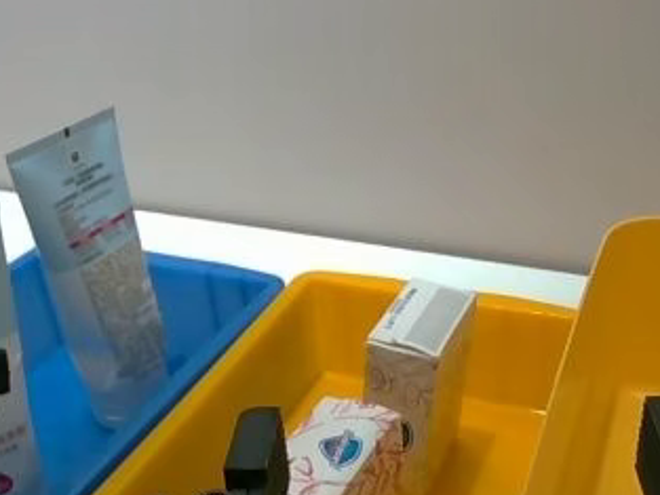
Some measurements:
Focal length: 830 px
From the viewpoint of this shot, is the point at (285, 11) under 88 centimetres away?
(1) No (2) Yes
2
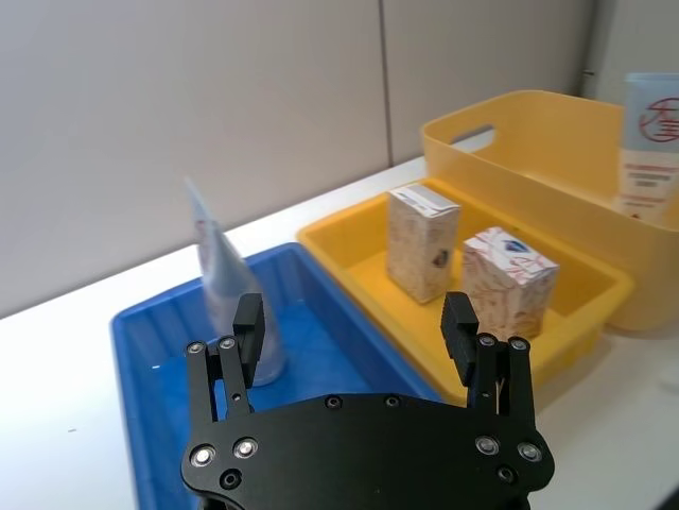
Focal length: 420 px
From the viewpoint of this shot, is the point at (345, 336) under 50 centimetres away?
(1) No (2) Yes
2
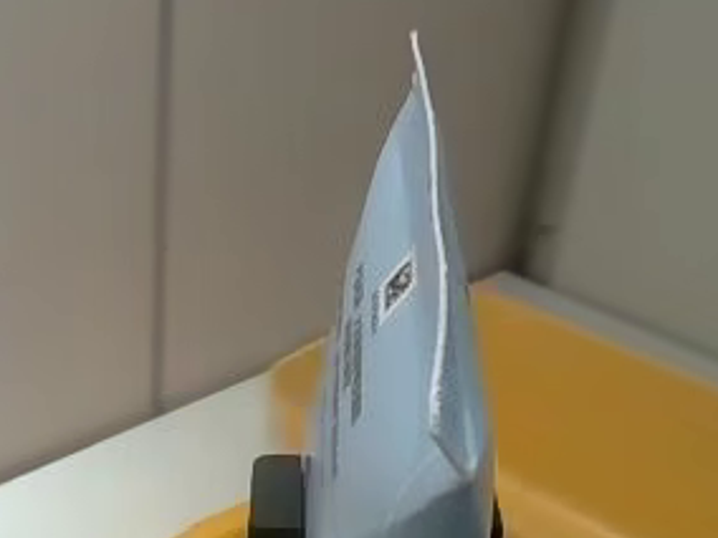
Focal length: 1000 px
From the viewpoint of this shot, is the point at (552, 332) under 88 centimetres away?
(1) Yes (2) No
1
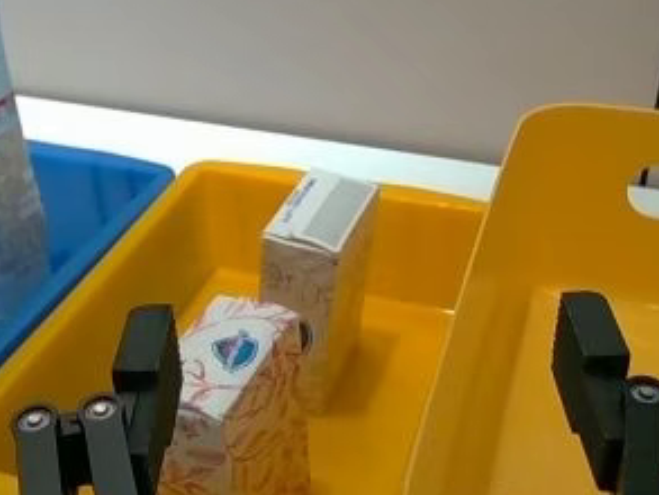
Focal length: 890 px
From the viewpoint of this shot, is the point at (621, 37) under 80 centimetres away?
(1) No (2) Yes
2
